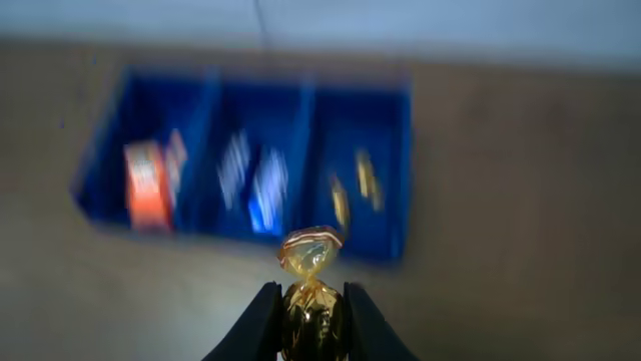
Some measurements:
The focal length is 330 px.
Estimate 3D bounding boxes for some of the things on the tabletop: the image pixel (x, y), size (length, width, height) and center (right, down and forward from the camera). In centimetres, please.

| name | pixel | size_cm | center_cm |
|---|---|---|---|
| blue compartment tray | [318, 130] | [29.5, 15.8, 8.2] | [-6.6, -1.7, 33.7] |

